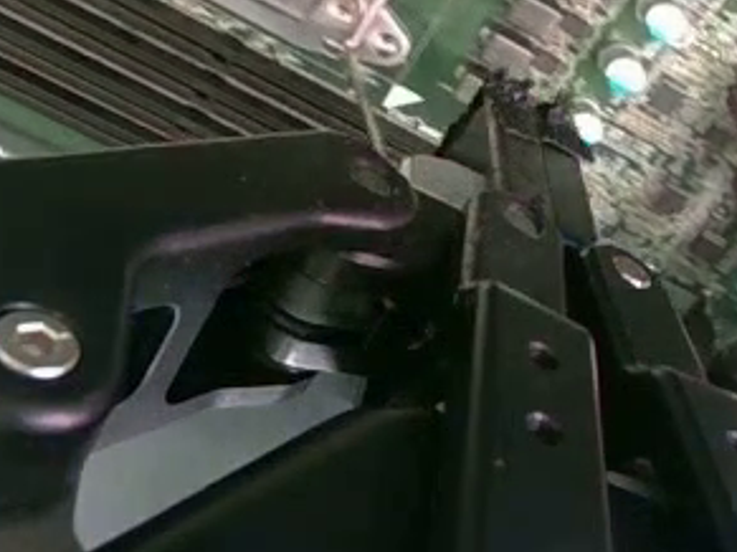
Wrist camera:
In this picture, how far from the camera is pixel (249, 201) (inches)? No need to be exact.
Around 4 in.
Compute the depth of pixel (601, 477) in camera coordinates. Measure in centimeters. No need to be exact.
Roughly 8 cm from the viewpoint.
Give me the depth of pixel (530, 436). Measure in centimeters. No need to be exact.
About 8 cm.
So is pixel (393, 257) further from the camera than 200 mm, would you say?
no
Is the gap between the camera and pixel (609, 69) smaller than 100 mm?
no
